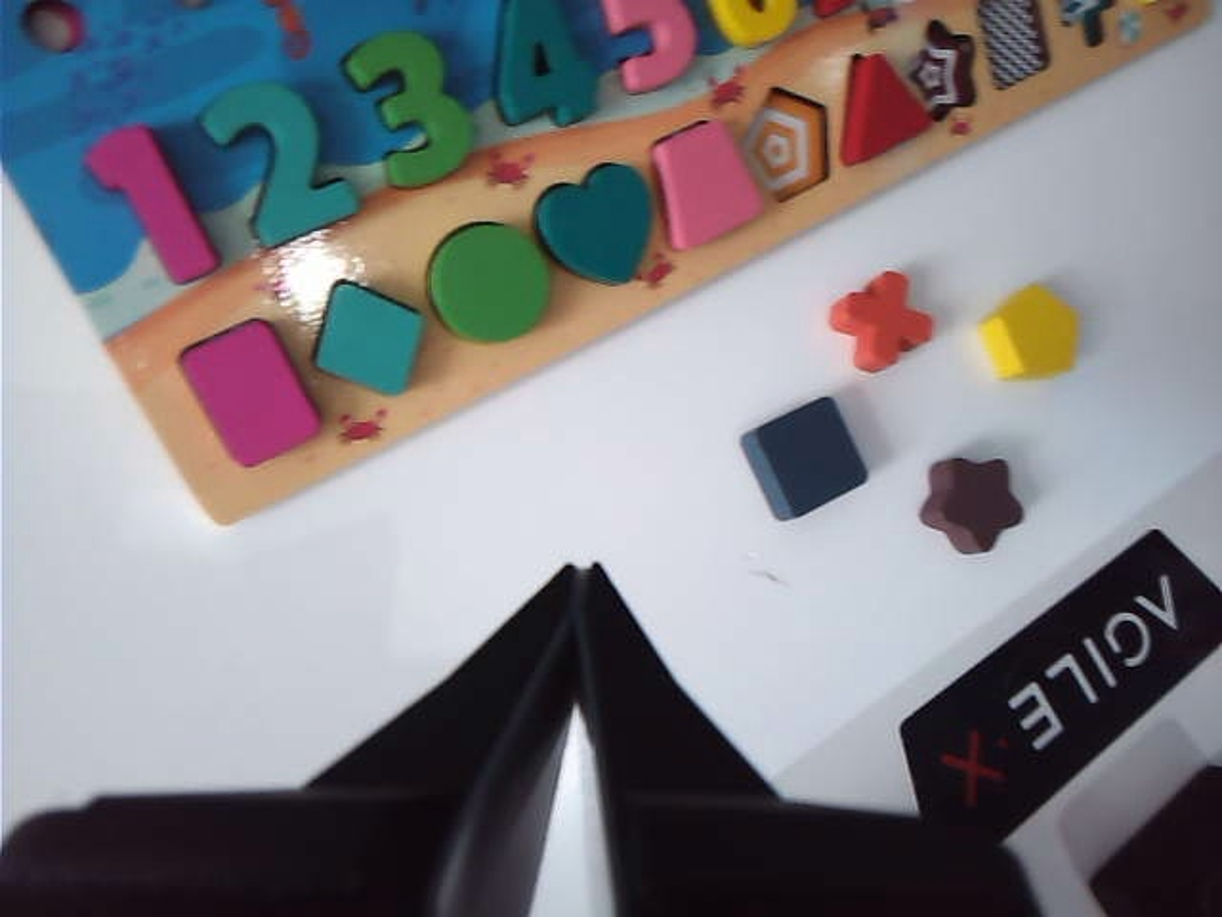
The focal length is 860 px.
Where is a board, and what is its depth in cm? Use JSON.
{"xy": [230, 503], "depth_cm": 23.4}
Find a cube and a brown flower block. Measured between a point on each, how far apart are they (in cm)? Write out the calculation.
Cube: at (802, 459), depth ~ 28.0 cm
Brown flower block: at (970, 503), depth ~ 29.5 cm
Offset across the image ~ 6.2 cm
Depth offset = 29.5 - 28.0 = 1.5 cm
Straight-line distance = sqrt(offset across the image**2 + depth offset**2) = sqrt(6.2**2 + 1.5**2) = 6.4 cm
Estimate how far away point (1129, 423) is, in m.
0.340
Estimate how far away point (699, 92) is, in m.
0.276
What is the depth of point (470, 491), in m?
0.258
